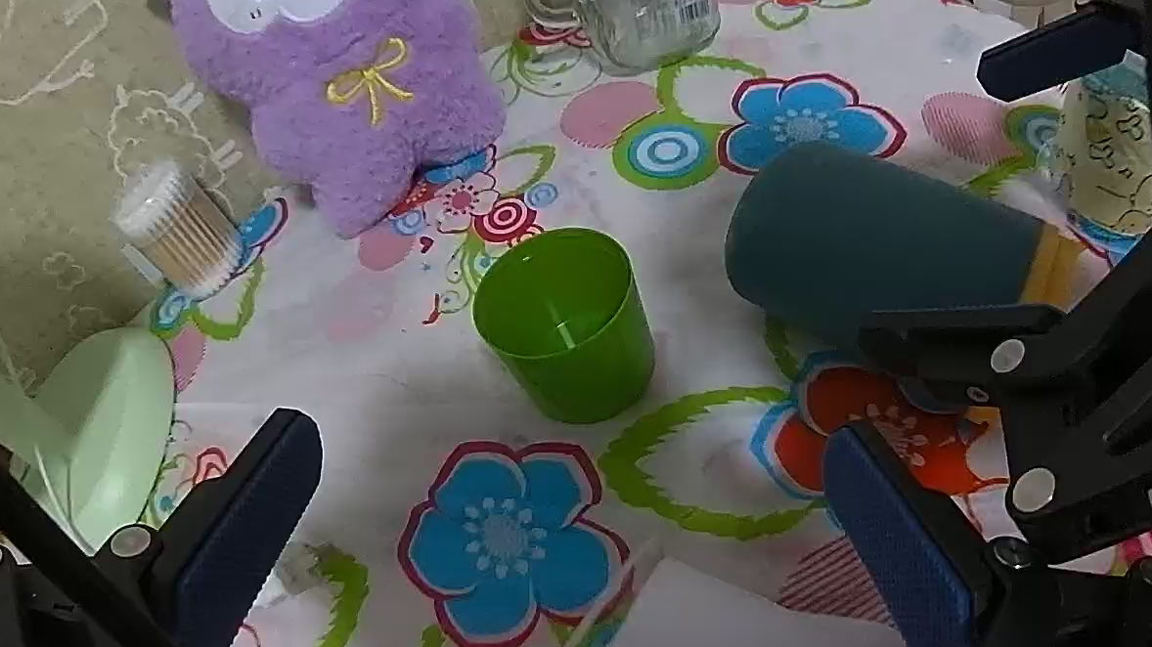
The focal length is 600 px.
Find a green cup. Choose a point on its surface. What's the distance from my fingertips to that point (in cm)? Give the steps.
Where the fingertips would meet: pixel (567, 398), depth ≈ 13.1 cm
Green cup: pixel (560, 309), depth ≈ 21.8 cm
Ahead = object depth − fingertip depth = 21.8 − 13.1 = 8.7 cm
Right of the fingertips ≈ -0.3 cm
Down from the fingertips ≈ -1.0 cm
Straight-line distance = √(ahead² + right² + down²) = √(8.7² + (-0.3)² + (-1.0)²) = 8.8 cm
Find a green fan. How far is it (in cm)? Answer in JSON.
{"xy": [87, 441], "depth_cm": 23.8}
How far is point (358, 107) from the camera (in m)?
0.270
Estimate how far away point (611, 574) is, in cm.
16.4
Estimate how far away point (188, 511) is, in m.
0.072
